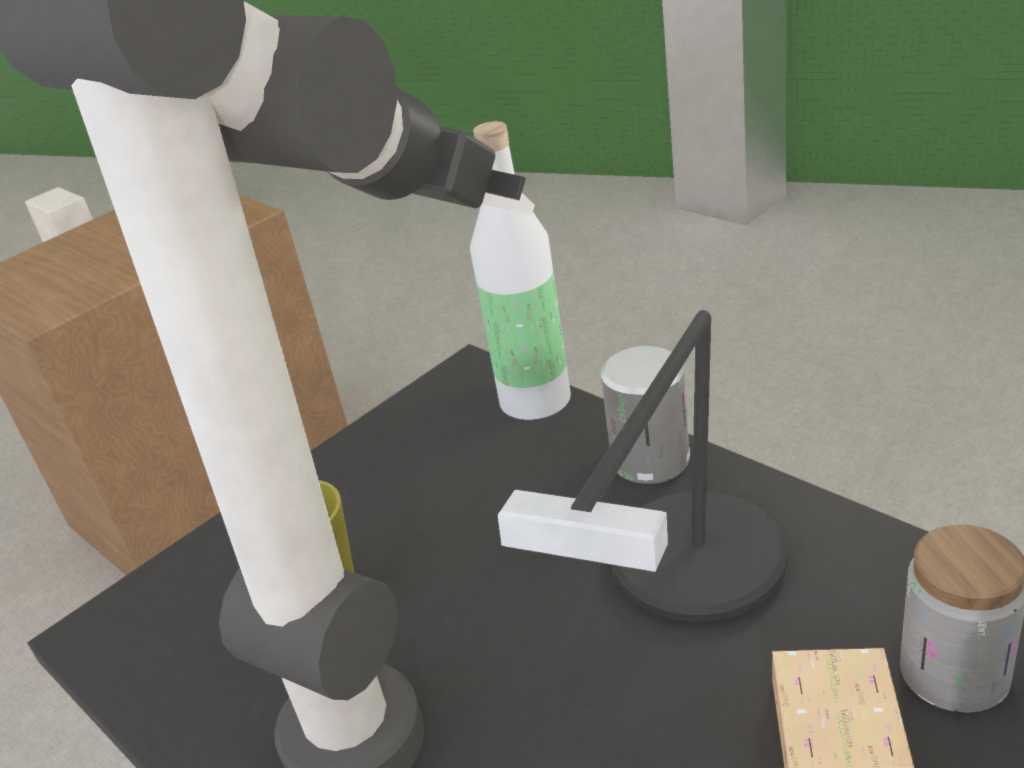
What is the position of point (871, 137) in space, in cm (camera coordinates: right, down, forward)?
(104.2, -71.5, 306.2)

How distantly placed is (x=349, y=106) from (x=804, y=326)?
2.181 m

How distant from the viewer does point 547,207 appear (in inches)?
131.67

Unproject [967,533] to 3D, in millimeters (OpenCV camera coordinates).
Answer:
(308, 101, 714)

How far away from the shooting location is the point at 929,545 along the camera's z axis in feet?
2.330

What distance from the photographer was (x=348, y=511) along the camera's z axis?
1012 millimetres

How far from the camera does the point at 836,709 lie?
71.2 cm

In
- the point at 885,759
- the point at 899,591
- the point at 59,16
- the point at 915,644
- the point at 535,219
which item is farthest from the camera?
the point at 535,219

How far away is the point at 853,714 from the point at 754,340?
192.4cm

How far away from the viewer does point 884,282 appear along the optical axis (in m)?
2.695

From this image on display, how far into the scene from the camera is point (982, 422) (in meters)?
2.199

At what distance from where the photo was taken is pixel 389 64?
579 mm

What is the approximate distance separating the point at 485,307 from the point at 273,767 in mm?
462

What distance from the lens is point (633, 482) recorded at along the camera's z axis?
3.233 feet

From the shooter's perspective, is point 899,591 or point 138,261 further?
point 899,591

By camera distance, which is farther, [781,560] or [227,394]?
[781,560]

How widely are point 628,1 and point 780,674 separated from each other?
2721mm
